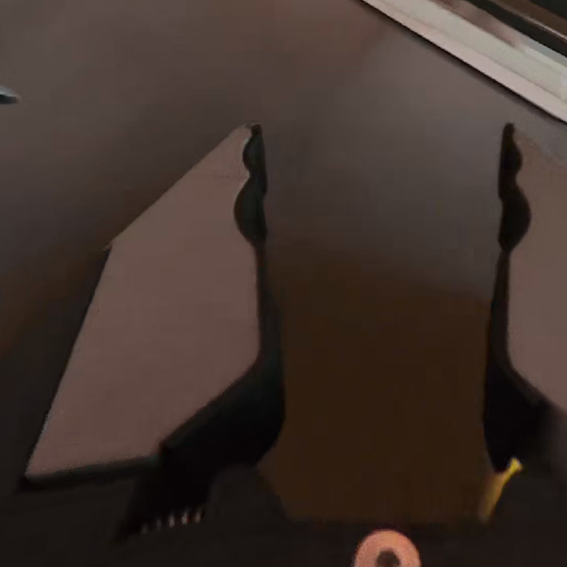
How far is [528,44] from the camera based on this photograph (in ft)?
0.784

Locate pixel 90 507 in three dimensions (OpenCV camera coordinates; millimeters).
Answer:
(-18, 21, 68)

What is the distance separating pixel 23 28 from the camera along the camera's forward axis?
1.332 feet

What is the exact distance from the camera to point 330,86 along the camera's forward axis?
35.8cm

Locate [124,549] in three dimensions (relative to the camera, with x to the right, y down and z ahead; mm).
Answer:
(-13, 23, 60)

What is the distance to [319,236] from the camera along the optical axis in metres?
0.331

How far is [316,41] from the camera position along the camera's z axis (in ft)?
1.212

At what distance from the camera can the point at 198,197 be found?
0.107 meters

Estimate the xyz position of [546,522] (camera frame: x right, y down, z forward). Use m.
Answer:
(0.026, 0.022, 0.055)

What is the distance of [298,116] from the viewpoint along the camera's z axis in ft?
1.166

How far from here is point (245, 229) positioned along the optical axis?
0.104 m

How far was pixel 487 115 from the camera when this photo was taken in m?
0.335
